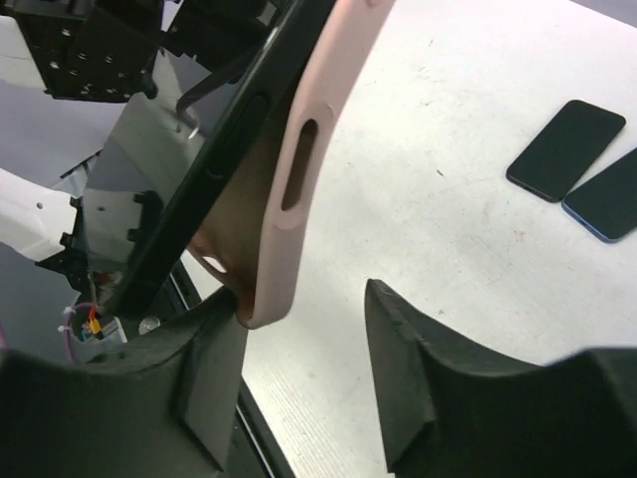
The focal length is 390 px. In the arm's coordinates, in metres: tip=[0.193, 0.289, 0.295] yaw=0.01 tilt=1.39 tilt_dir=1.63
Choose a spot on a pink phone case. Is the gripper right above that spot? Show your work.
Pink phone case: at (253, 231)
Spot straight below the gripper: (308, 287)
Error right in the picture ≈ 0.004 m
Error up in the picture ≈ -0.012 m, after correcting for the viewing angle (in raw pixels, the point is above the landing spot)
Picture right, in the arm's axes = (cos(yaw), sin(yaw)) = (cos(0.01), sin(0.01)) = (1.000, 0.010)
Picture up, in the arm's axes = (-sin(yaw), cos(yaw)) = (-0.010, 1.000)
Move = error right × picture right + error up × picture up = 0.004 × (1.000, 0.010) + (-0.012) × (-0.010, 1.000) = (0.004, -0.012) m
Goal = tip + move = (0.193, 0.289) + (0.004, -0.012) = (0.197, 0.277) m
Length of the move = √(0.004² + (-0.012)²) = 0.013 m
Lined up (within 0.02 m)? 0.013 < 0.02, so yes
